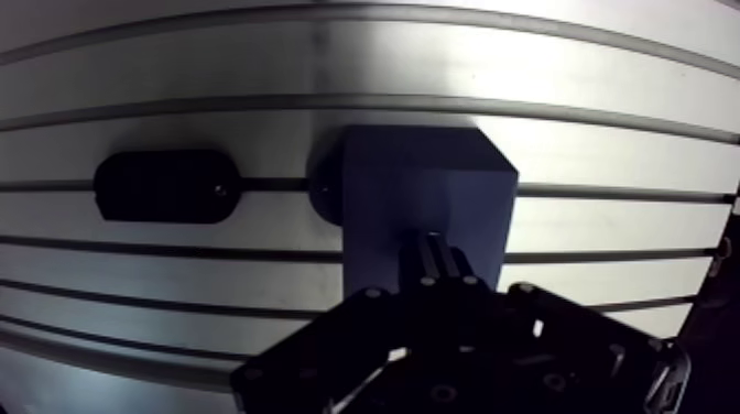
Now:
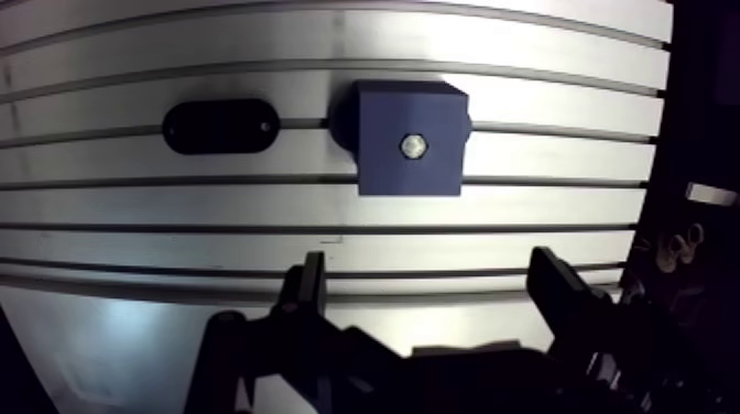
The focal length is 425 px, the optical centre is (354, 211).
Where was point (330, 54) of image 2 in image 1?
[311, 87]
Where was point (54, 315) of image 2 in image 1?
[17, 370]
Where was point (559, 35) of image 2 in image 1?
[635, 64]
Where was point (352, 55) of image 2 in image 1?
[342, 89]
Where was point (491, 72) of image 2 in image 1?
[541, 113]
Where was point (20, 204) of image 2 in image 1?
out of view
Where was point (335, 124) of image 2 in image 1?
[317, 189]
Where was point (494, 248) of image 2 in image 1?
hidden
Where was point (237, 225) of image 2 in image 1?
[199, 303]
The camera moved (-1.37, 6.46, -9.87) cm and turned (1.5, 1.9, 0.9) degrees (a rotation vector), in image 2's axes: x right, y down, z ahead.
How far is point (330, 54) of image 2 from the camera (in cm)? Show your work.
In image 1: (311, 87)
Lens distortion: too large to triangulate
Depth: about 32.3 cm
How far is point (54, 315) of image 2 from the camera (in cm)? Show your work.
In image 1: (17, 370)
Lens distortion: too large to triangulate
Depth: about 42.0 cm
